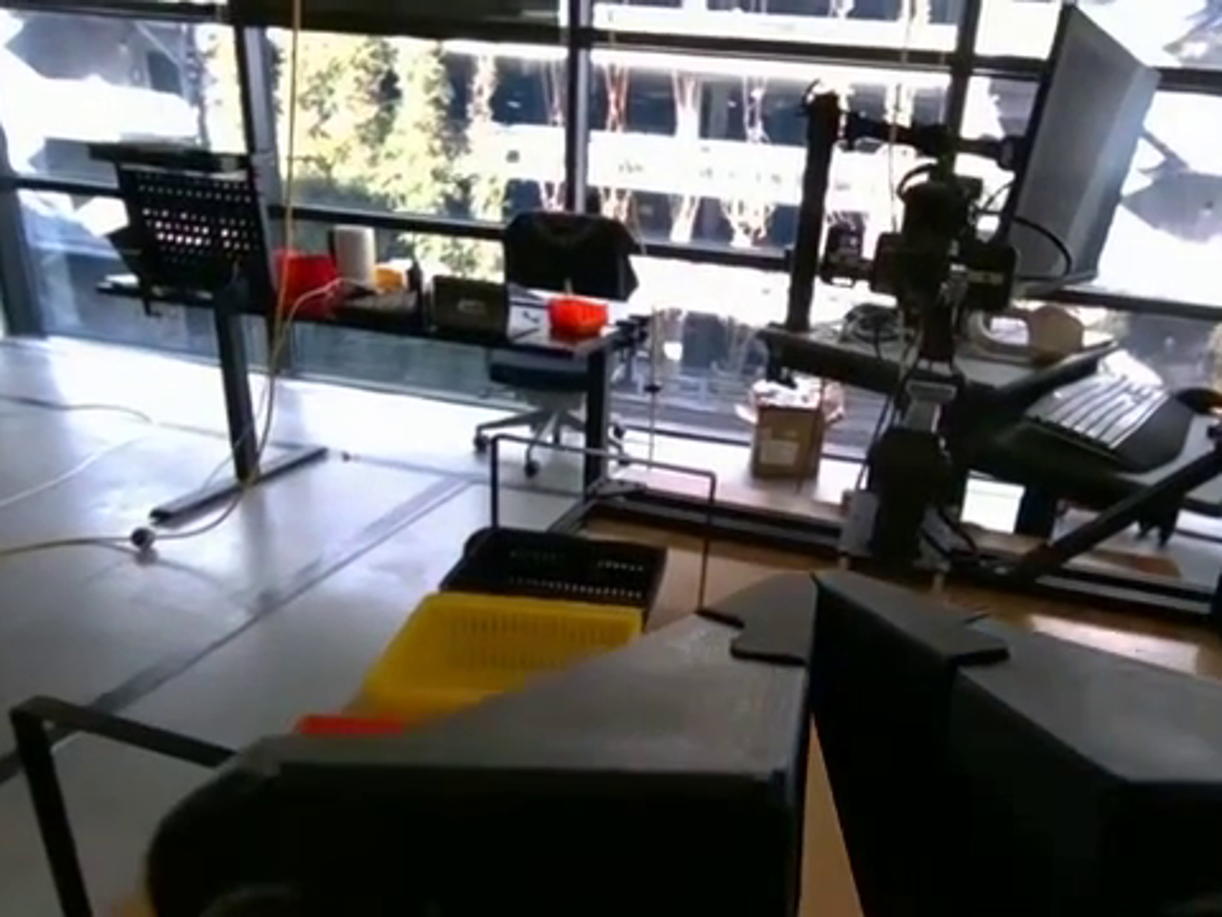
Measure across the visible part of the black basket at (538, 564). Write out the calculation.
Actual size ≈ 16.1 cm
Opposite edges: (464, 554), (657, 585)
Size in pixels = sqrt((657 - 464)^2 + (585 - 554)^2) = 195 px
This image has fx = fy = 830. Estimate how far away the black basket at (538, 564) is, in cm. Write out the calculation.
Depth = focal length * actual size / size in pixels = 830 * 16.1 / 195 = 68.5 cm
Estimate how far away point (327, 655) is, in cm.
209.0
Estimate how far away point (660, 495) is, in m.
1.067
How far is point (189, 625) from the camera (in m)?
2.157
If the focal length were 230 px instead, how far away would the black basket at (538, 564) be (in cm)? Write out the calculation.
Depth = focal length * actual size / size in pixels = 230 * 16.1 / 195 = 19.0 cm
